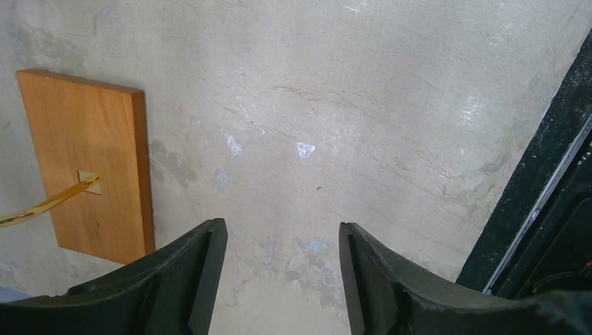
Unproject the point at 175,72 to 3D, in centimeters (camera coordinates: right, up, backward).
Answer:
(-11.0, 8.6, -29.0)

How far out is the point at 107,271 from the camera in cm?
42.1

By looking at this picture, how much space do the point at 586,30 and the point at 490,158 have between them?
4.18 inches

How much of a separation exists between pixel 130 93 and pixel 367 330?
0.287m

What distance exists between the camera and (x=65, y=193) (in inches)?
12.15

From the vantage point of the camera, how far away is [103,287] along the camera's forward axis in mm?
76

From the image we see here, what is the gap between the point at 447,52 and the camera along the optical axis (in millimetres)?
242

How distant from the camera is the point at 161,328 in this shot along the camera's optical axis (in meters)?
0.076

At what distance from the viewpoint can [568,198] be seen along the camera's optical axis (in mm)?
265

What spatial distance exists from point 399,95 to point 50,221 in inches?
17.38

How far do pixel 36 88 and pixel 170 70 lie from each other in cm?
13.3

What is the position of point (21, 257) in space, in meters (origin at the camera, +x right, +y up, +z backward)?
(-0.388, -0.127, -0.445)

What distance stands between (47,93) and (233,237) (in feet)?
0.749

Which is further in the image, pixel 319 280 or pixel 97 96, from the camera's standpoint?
pixel 319 280

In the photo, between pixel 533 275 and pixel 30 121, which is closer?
pixel 533 275

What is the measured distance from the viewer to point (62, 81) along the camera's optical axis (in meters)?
0.293

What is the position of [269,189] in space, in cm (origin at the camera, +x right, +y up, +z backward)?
(-2.7, -2.2, -32.1)

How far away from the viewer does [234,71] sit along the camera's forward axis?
0.917 feet

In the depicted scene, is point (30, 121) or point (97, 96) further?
point (30, 121)

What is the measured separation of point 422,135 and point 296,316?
0.263 metres

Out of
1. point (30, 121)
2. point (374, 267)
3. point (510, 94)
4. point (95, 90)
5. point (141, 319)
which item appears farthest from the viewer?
point (30, 121)

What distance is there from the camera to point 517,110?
0.815 ft

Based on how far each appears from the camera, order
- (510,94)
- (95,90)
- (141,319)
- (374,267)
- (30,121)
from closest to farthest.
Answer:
(141,319), (374,267), (510,94), (95,90), (30,121)
